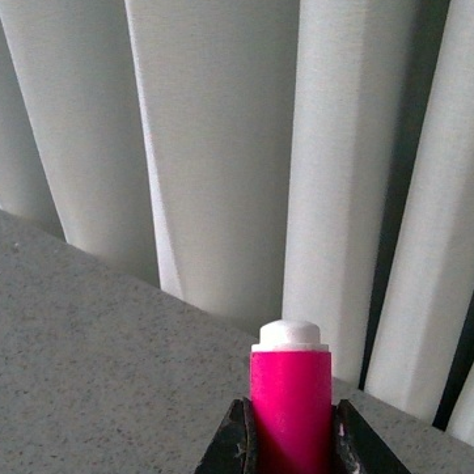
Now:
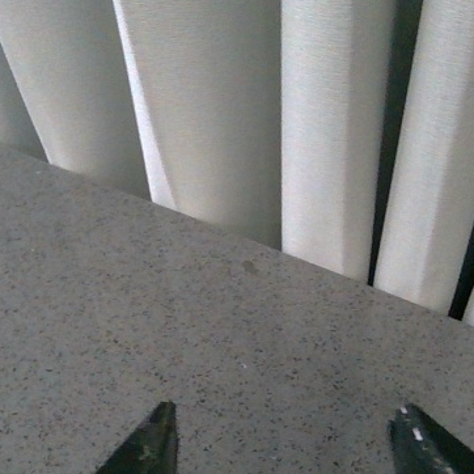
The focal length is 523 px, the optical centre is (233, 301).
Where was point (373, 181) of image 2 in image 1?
[366, 300]
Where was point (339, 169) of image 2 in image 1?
[336, 290]
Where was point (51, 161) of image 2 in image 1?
[69, 241]
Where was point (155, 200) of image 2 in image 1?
[163, 288]
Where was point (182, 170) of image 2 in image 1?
[192, 268]
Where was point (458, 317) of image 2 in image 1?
[442, 427]
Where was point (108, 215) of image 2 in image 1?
[118, 300]
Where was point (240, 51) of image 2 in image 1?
[251, 175]
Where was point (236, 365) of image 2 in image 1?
hidden
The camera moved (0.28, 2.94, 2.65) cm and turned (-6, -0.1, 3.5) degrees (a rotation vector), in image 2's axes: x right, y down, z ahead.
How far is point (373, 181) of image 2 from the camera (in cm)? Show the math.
Same point in image 1: (366, 300)
Lens distortion: small
Corrected for the turn = (366, 300) rotated by (6, 0.1, -3.5) degrees = (366, 237)
Parallax in y = 237 - 181 = 56 px
Pixels from centre = 237 - 301 = -64 px
Depth = (focal length * move down - pixels from centre * move ahead) / parallax = (523 * 2.94 - (-64) * 2.65) / 56 = (1537.62 - (-169.6)) / 56 = 1707.22 / 56 = 30.5 cm
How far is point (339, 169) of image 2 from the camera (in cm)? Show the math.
Same point in image 1: (336, 290)
Lens distortion: small
Corrected for the turn = (336, 290) rotated by (6, 0.1, -3.5) degrees = (335, 229)
Parallax in y = 229 - 169 = 60 px
Pixels from centre = 229 - 301 = -72 px
Depth = (focal length * move down - pixels from centre * move ahead) / parallax = (523 * 2.94 - (-72) * 2.65) / 60 = (1537.62 - (-190.8)) / 60 = 1728.42 / 60 = 28.8 cm
